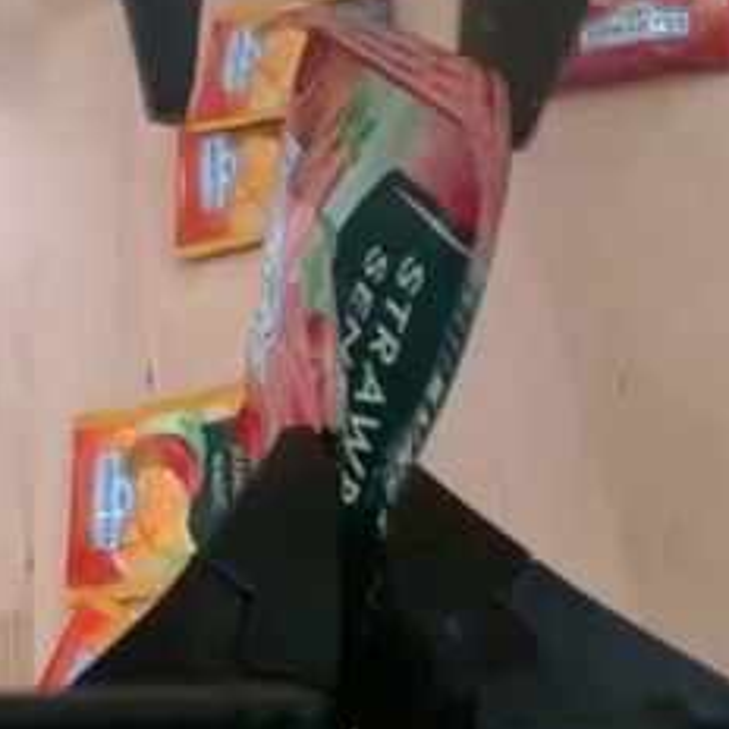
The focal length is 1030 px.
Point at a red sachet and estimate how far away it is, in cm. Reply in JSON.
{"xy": [394, 161], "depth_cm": 9.5}
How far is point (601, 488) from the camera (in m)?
0.274
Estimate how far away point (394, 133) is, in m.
0.096
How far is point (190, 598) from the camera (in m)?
0.070
